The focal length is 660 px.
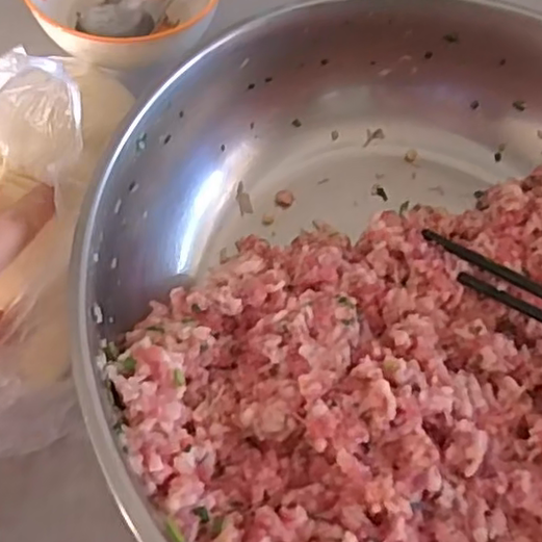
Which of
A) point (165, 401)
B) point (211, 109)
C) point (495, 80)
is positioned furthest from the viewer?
point (495, 80)

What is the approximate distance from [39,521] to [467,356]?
0.190 m

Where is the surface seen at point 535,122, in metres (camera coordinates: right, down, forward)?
(0.151, -0.086, 0.365)

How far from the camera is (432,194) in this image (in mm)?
371

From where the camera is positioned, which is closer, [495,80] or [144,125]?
[144,125]

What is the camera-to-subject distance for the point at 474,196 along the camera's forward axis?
1.223ft

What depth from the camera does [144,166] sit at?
0.297m

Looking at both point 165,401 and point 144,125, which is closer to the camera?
point 165,401

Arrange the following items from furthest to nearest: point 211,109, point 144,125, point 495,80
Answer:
point 495,80
point 211,109
point 144,125

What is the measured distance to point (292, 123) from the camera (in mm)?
367

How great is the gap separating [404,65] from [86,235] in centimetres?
21.0

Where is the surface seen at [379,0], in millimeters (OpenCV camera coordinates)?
(58, -143, 329)

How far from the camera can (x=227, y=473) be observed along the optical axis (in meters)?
0.258

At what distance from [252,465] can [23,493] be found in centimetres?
10.6

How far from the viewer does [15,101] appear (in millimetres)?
289

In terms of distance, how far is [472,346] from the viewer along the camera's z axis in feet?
0.940

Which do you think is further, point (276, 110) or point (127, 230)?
point (276, 110)

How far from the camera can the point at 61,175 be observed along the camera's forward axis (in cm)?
27.6

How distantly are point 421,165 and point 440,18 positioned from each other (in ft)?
0.279

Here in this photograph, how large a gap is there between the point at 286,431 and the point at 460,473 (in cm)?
6.6

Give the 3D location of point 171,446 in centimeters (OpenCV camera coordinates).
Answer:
(-3.5, 6.0, 24.4)

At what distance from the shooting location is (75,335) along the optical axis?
0.787ft
